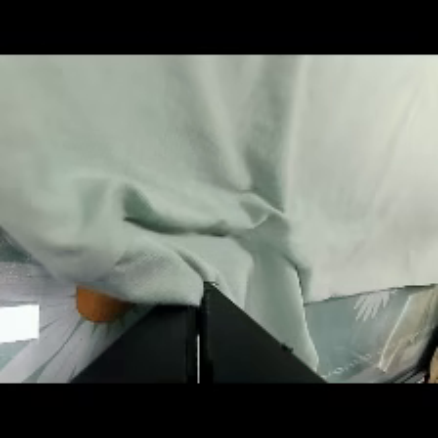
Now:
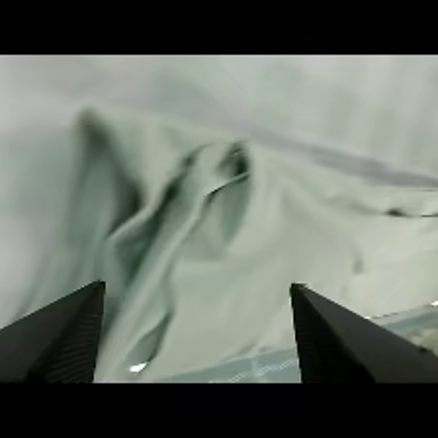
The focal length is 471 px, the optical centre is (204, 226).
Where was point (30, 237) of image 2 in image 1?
out of view
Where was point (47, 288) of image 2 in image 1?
out of view
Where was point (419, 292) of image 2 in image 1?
out of view
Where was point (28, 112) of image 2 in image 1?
out of view
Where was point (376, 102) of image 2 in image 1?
out of view
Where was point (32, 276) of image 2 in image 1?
out of view
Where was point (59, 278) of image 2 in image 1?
out of view
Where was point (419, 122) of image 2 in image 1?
out of view
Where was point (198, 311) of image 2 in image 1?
out of view
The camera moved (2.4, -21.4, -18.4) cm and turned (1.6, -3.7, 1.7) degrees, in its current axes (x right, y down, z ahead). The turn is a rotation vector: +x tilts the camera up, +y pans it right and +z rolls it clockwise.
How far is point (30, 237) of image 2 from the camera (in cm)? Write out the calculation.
Same point in image 1: out of view, so can't triangulate
Depth by eye ≈ 23.1 cm
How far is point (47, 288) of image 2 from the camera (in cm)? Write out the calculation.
Same point in image 1: out of view, so can't triangulate
Depth by eye ≈ 24.8 cm
